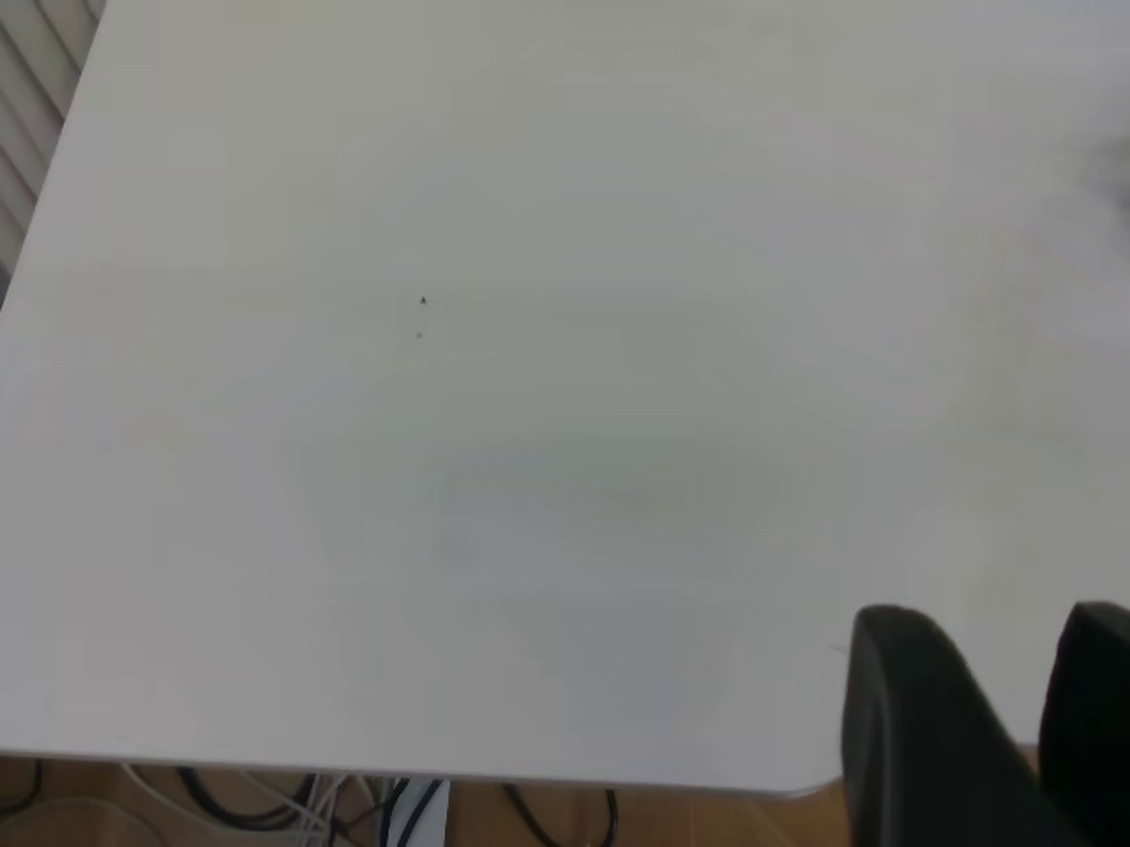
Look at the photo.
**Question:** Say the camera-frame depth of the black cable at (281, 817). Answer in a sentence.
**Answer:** The range from the camera to the black cable at (281, 817) is 122.0 cm.

